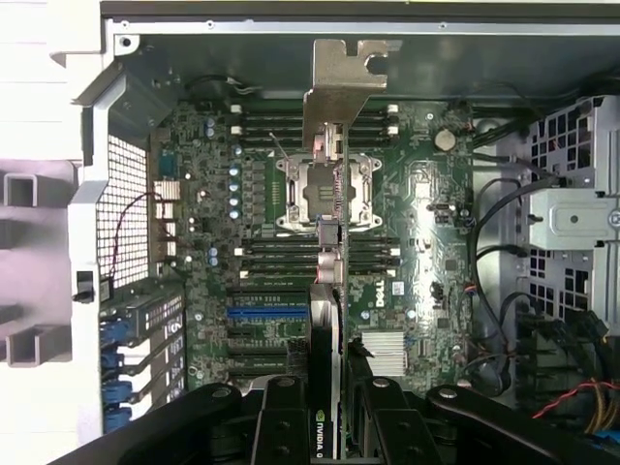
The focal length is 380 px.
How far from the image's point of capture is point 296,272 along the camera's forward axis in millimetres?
373

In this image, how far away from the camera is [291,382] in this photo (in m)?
0.107

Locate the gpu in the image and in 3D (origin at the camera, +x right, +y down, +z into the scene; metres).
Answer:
(328, 329), at (0.007, 0.033, 0.136)

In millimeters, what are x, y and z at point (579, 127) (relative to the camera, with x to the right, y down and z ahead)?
(226, -92, 315)

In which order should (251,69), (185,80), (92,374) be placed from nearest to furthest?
1. (92,374)
2. (251,69)
3. (185,80)

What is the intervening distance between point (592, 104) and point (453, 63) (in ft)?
0.410

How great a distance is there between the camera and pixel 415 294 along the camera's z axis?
0.377m

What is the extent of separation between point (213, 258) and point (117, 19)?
0.685ft

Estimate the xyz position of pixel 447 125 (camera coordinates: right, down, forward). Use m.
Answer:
(0.135, -0.109, 0.373)

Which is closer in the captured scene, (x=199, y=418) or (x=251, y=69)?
(x=199, y=418)

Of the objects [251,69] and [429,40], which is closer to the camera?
[429,40]

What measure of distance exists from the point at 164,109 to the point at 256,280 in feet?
0.568

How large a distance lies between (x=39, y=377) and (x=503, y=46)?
51.3 cm

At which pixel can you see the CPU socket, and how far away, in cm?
(291,189), 36.8 cm

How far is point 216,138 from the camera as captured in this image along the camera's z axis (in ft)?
1.213

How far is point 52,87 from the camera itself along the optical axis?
0.388m

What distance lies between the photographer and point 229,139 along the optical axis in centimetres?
36.9

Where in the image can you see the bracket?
(341, 86)

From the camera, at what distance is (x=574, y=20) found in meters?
0.227

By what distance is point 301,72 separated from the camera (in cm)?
30.2
